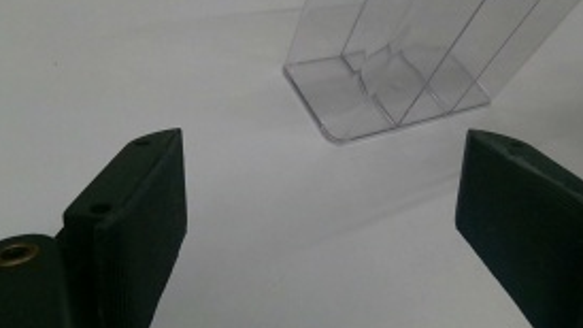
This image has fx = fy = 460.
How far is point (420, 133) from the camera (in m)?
0.257
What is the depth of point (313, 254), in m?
0.193
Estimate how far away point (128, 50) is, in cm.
23.5
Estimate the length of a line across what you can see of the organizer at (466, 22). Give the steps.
True size ≈ 13.3 cm
Opposite edges: (298, 22), (558, 22)
Apparent size = 558 - 298 = 260 px
